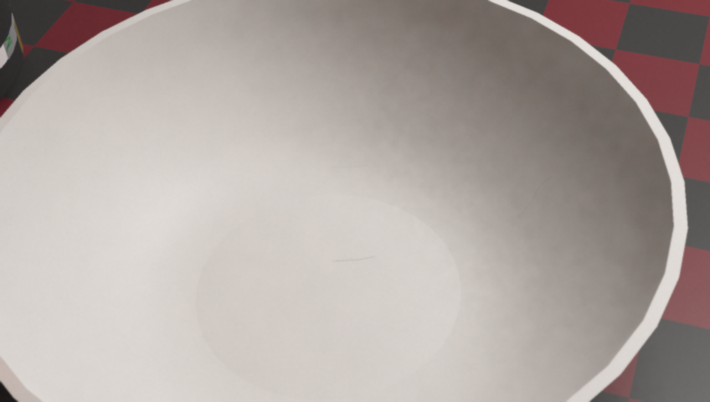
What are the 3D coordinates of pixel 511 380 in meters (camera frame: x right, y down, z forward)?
(0.037, 0.043, 0.259)

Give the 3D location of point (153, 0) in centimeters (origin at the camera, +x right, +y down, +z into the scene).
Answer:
(-7.3, -7.3, 39.6)

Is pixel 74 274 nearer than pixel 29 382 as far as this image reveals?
No

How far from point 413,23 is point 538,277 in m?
0.09

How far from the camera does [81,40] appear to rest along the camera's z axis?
15.00 inches

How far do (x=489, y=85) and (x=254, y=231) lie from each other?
0.260ft

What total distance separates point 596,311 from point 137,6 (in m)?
0.21

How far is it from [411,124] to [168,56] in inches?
2.90

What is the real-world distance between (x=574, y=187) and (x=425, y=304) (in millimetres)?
50

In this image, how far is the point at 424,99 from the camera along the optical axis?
1.057 ft

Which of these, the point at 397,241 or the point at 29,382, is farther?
the point at 397,241

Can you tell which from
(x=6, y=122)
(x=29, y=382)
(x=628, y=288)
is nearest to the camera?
(x=29, y=382)

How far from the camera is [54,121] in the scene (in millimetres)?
293

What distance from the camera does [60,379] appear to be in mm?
246

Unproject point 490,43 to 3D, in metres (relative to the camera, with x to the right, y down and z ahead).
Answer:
(0.039, -0.045, 0.312)

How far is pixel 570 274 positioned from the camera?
276 mm

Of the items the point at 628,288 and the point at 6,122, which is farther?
the point at 6,122

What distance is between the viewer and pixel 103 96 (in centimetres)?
30.5

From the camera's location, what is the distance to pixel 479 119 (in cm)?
31.5

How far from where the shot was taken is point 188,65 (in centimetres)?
31.9

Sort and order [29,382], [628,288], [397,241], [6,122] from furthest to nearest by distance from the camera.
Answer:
[397,241], [6,122], [628,288], [29,382]

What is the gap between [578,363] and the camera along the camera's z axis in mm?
245

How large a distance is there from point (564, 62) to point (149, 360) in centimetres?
13.6
